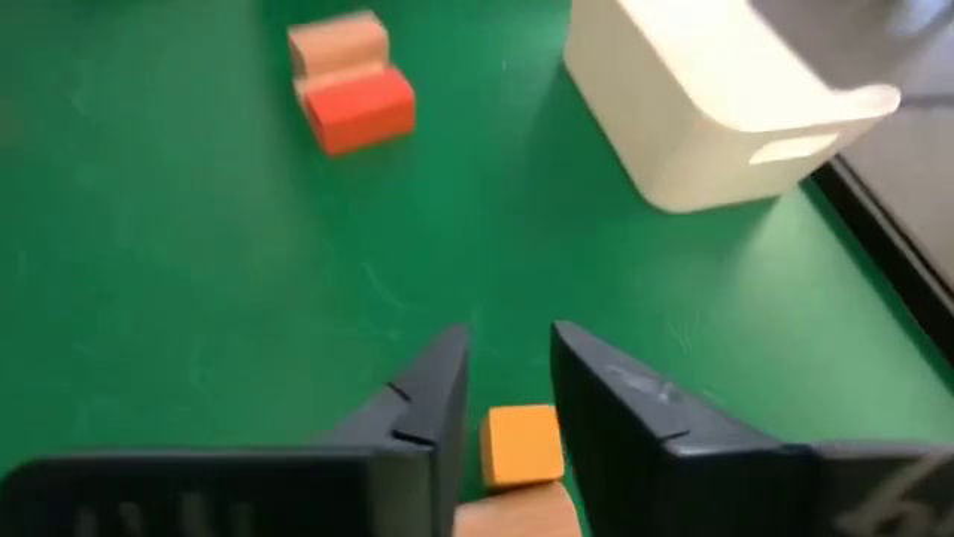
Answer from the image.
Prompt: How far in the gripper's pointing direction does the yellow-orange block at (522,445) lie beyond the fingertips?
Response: Approximately 0.065 meters.

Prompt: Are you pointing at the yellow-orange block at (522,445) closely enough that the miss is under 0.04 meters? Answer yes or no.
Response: No

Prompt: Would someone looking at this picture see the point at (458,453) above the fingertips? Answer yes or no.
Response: No.

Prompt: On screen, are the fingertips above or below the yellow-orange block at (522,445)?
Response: Above.

